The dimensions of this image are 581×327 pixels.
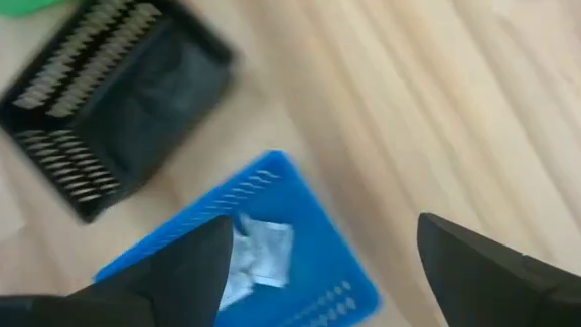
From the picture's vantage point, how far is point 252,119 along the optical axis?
0.855 ft

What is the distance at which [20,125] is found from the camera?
0.243 meters

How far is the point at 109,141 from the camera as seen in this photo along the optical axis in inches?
10.92

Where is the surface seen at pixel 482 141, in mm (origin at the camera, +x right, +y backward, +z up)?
(139, -232, 16)

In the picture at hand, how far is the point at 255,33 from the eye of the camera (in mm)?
263

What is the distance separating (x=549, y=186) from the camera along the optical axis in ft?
0.732

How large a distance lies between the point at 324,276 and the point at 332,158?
89mm

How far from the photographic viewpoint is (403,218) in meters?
0.239

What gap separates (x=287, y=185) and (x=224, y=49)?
0.106 meters

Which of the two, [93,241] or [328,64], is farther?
[93,241]

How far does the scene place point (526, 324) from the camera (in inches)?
2.39

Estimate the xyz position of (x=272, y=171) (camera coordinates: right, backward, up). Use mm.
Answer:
(-12, -226, -6)

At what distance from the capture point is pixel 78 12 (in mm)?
228

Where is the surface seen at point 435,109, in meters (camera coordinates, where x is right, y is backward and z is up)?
(0.107, -0.238, 0.040)

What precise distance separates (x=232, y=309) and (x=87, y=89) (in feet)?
0.701

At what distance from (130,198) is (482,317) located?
270 mm

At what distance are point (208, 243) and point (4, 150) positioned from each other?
319 millimetres

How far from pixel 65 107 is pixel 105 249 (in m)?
0.121

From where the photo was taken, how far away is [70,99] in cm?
26.6

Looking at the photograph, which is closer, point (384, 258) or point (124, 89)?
point (384, 258)
